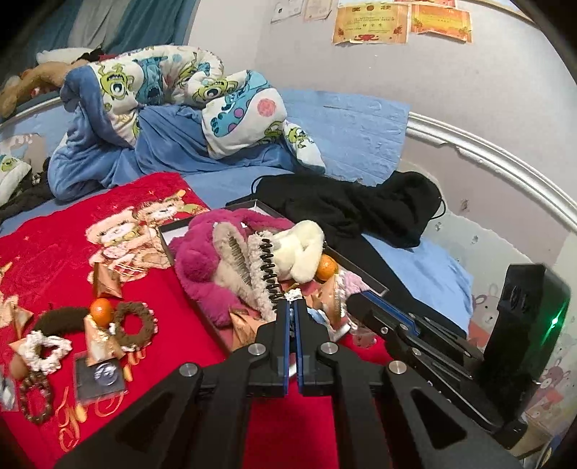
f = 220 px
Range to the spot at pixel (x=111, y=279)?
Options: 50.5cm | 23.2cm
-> 23.2cm
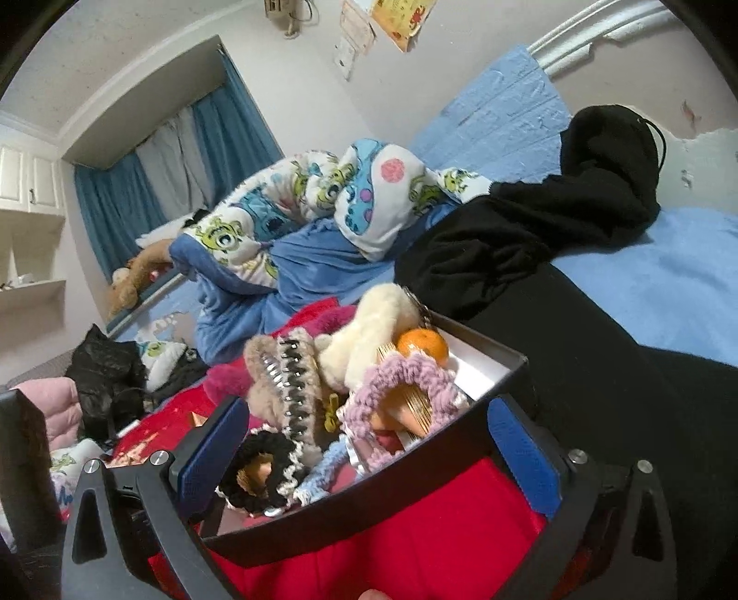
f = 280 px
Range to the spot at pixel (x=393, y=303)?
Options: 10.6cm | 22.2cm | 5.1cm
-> 22.2cm
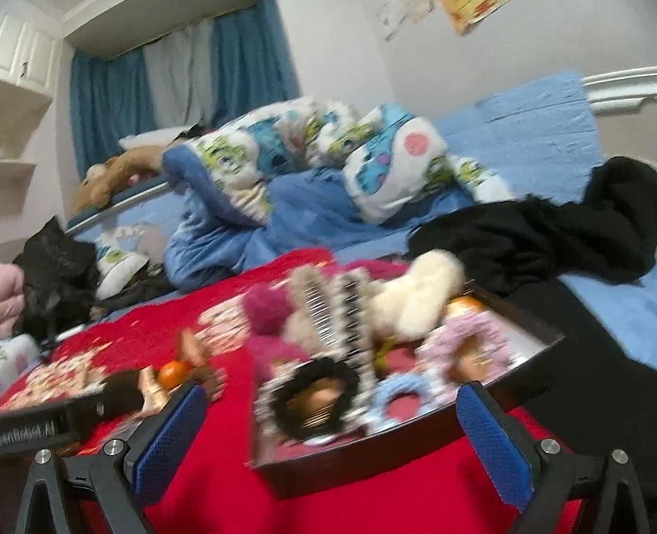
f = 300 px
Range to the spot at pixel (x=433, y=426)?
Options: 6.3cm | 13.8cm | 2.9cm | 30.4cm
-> 13.8cm
